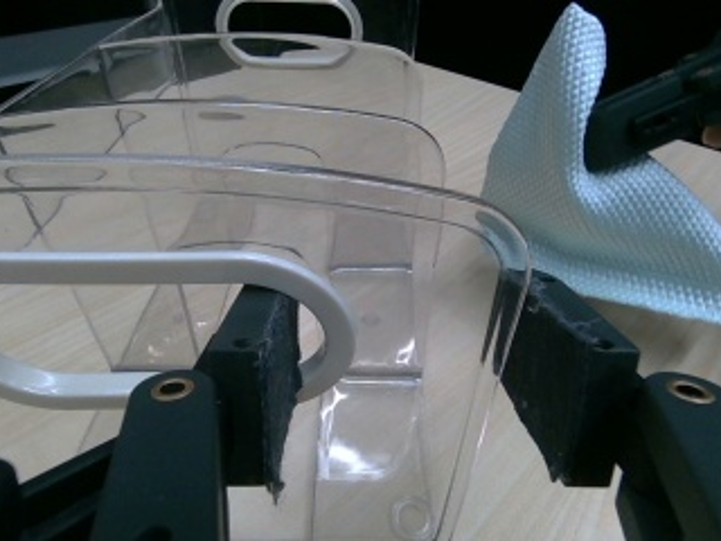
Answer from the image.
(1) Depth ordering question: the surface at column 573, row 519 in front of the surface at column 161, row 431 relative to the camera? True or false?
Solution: false
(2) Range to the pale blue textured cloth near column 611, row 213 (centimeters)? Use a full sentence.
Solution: From the viewpoint of this photo, the pale blue textured cloth near column 611, row 213 is 20.4 cm away.
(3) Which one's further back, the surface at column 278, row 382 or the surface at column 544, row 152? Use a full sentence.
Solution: When the surface at column 278, row 382 and the surface at column 544, row 152 are compared by camera distance, the farther is the surface at column 544, row 152.
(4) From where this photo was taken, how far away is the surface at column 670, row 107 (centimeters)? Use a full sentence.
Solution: From where the picture was taken, the surface at column 670, row 107 is about 18.6 cm away.
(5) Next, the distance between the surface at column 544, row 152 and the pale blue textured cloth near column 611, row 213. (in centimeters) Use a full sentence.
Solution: The Euclidean distance from the surface at column 544, row 152 to the pale blue textured cloth near column 611, row 213 measures 3.8 cm.
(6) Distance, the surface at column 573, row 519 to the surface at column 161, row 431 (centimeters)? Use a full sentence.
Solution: The estimated distance from the surface at column 161, row 431 to the surface at column 573, row 519 is 17.6 cm.
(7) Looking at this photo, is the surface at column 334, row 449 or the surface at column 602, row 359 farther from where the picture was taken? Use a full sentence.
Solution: From the camera's viewpoint, the farther of the surface at column 334, row 449 and the surface at column 602, row 359 is the surface at column 334, row 449.
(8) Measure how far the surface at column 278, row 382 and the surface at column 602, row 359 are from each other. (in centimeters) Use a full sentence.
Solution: The distance separating the surface at column 278, row 382 and the surface at column 602, row 359 is roughly 4.8 cm.
